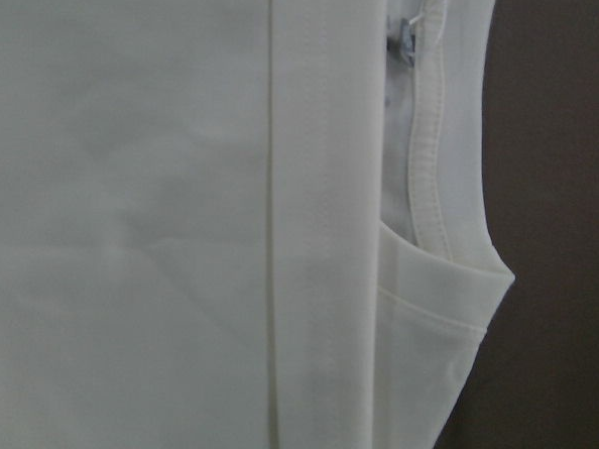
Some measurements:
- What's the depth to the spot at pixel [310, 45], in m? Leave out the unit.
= 0.170
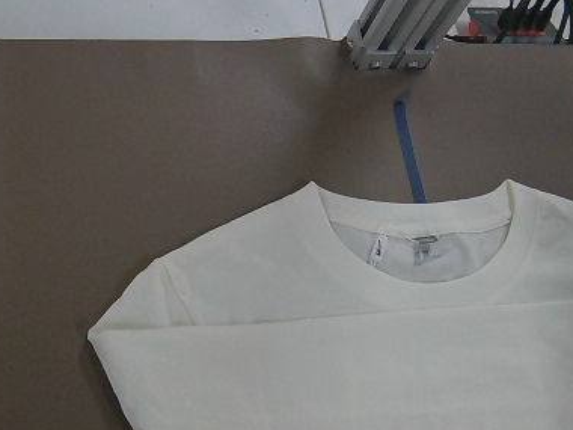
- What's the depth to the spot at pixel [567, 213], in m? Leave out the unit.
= 0.582
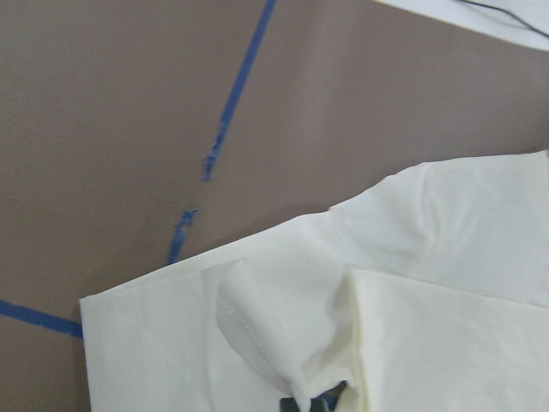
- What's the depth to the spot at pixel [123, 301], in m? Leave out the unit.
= 0.313
